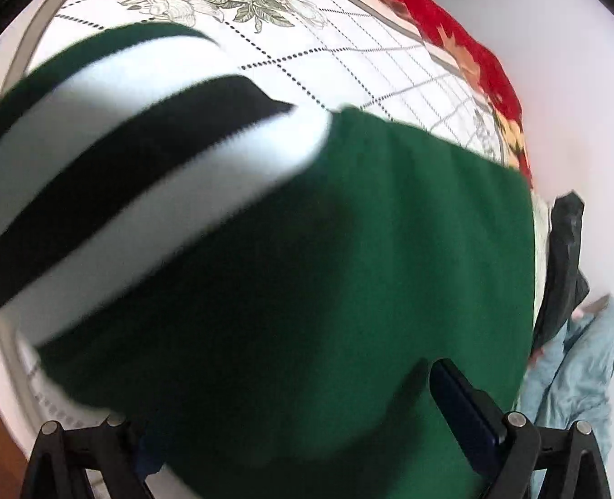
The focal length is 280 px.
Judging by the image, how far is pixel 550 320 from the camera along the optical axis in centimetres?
43.0

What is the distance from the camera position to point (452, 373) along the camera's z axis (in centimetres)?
8.7

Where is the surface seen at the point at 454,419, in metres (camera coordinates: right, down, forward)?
(0.052, 0.058, 0.074)

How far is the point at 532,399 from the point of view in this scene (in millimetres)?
505

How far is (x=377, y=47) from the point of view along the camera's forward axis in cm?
22.1

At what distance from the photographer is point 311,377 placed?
9.5cm

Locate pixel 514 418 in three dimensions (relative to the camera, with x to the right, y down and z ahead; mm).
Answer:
(63, 49, 55)

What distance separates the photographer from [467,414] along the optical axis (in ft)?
0.221

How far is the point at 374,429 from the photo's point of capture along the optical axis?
0.096 m

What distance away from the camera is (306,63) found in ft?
0.530

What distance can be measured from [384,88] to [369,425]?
0.821 feet

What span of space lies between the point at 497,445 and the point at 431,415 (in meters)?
0.058

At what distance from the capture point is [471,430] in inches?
2.47

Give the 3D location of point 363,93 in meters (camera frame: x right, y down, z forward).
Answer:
(0.043, -0.124, 0.193)

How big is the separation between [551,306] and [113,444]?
2.298ft
